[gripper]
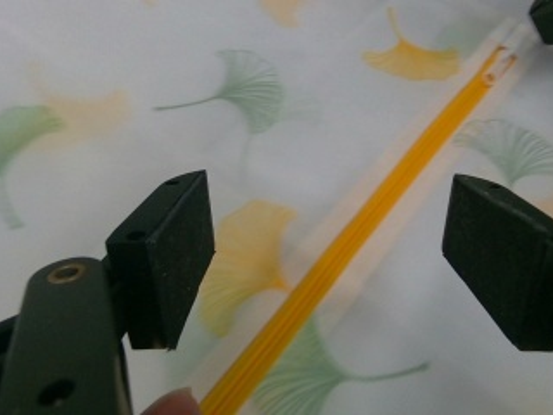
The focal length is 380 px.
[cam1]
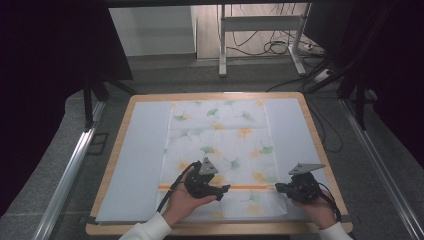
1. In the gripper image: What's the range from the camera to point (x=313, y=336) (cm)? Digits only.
13.7
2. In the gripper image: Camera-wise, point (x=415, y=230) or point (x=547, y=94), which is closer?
point (x=415, y=230)
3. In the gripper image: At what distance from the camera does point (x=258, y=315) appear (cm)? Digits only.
14.0
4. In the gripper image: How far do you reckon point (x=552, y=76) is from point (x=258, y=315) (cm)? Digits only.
20.4
